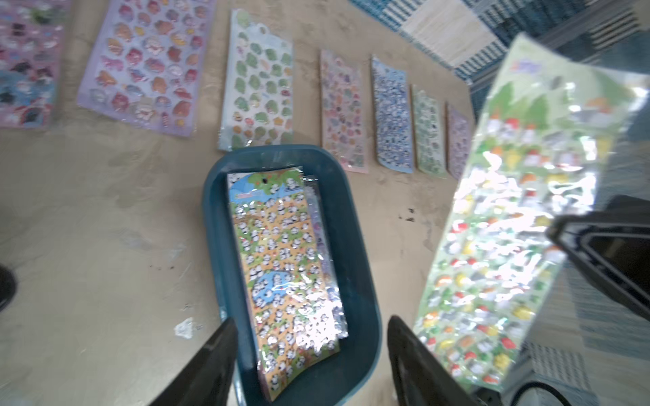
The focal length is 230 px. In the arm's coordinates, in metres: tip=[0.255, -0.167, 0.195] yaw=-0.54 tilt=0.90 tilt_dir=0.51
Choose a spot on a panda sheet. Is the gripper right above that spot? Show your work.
Panda sheet: at (289, 303)
Spot straight below the gripper: (225, 290)
Error right in the image ≈ 0.072 m
Error up in the image ≈ -0.016 m
Image right, in the arm's axes = (cos(yaw), sin(yaw)) = (cos(-0.54), sin(-0.54)) = (0.858, -0.514)
Image up, in the arm's axes = (-sin(yaw), cos(yaw)) = (0.514, 0.858)
Move = error right × image right + error up × image up = 0.072 × (0.858, -0.514) + (-0.016) × (0.514, 0.858) = (0.054, -0.051) m
Target = tip + move = (0.255, -0.167) + (0.054, -0.051) = (0.309, -0.218) m
Distance to move = √(0.054² + (-0.051)²) = 0.074 m
Lined up (within 0.02 m)? 0.074 ≥ 0.02, so no
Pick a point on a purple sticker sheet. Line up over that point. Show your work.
Purple sticker sheet: at (143, 69)
Spot straight below the gripper: (225, 290)
Error right in the image ≈ -0.104 m
Error up in the image ≈ 0.210 m
Image right, in the arm's axes = (cos(yaw), sin(yaw)) = (cos(-0.54), sin(-0.54)) = (0.858, -0.514)
Image up, in the arm's axes = (-sin(yaw), cos(yaw)) = (0.514, 0.858)
Move = error right × image right + error up × image up = -0.104 × (0.858, -0.514) + 0.210 × (0.514, 0.858) = (0.019, 0.234) m
Target = tip + move = (0.255, -0.167) + (0.019, 0.234) = (0.274, 0.067) m
Distance to move = √(0.019² + 0.234²) = 0.235 m
Lined up already (within 0.02 m)? 0.235 ≥ 0.02, so no
